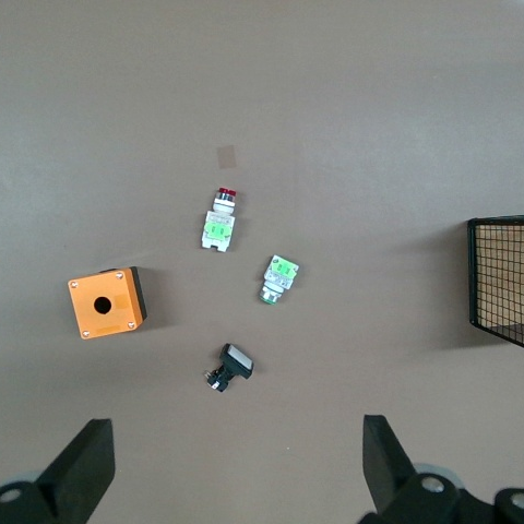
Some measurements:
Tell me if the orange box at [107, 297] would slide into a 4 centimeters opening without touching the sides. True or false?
false

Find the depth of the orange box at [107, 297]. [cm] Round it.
53

